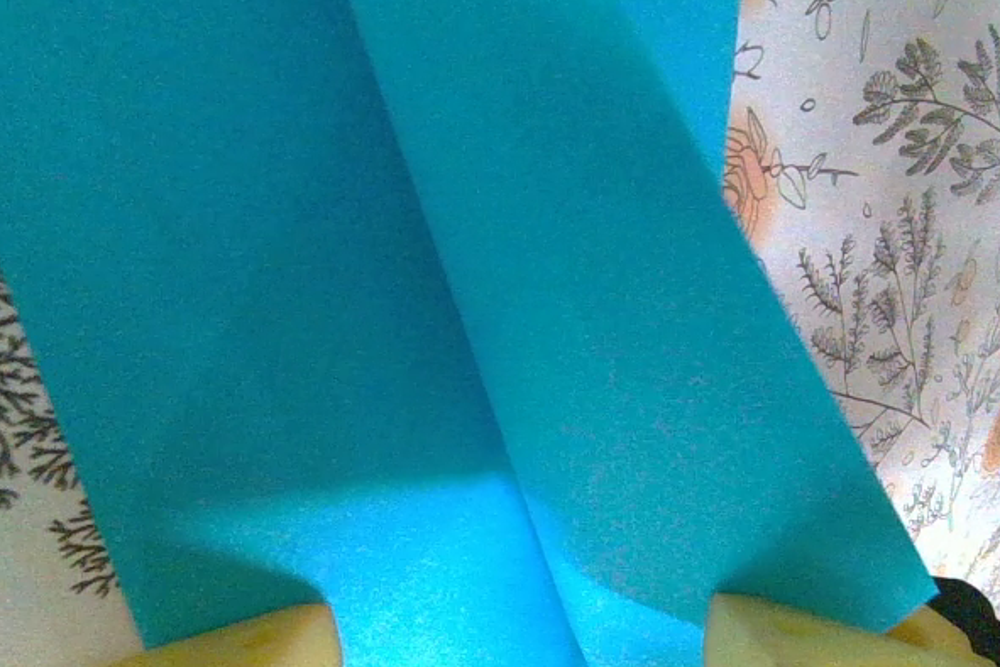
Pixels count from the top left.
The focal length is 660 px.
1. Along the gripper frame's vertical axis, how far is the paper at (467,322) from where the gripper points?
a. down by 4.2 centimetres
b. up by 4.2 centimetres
b
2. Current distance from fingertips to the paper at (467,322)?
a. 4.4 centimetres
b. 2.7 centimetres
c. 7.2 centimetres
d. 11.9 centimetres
a
